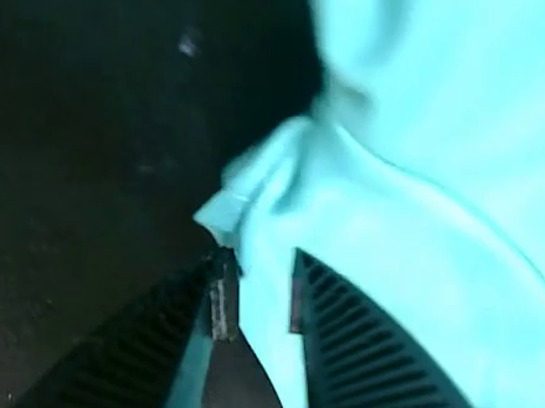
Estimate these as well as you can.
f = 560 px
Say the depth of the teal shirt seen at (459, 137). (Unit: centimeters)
13.3 cm.

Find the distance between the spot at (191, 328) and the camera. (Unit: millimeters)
105 mm.

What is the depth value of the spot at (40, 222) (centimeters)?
16.0 cm.

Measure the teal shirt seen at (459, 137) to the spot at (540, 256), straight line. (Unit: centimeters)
4.2 cm.

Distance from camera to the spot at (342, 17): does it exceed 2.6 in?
Yes.

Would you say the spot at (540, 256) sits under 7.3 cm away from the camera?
No.

